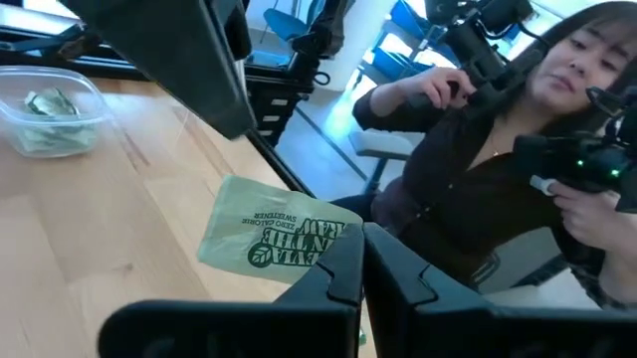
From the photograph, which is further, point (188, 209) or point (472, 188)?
point (472, 188)

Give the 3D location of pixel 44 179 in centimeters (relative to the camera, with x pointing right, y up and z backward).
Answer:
(-26.4, 0.3, -30.3)

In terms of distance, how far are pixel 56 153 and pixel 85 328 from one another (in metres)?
0.18

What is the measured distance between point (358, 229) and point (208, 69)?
0.07 m

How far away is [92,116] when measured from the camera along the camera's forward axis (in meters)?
0.32

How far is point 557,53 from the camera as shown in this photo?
57.7 centimetres

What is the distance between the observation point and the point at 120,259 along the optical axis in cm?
28.4

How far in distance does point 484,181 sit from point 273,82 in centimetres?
49.8

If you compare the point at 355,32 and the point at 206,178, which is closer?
the point at 206,178

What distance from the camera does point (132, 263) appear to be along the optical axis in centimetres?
28.6

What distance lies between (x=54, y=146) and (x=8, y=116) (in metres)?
0.04

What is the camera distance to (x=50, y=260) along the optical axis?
0.841 feet

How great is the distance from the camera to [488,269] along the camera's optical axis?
2.618ft

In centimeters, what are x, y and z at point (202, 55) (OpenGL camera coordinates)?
(-3.4, 3.6, -9.1)

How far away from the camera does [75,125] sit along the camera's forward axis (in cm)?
30.9

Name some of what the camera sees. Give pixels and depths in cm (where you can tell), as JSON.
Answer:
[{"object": "pale green foil packet", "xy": [277, 232]}, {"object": "person", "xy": [478, 170], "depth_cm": 69.5}]

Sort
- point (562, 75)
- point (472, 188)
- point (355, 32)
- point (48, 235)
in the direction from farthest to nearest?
point (355, 32)
point (472, 188)
point (562, 75)
point (48, 235)

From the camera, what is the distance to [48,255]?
10.17 inches
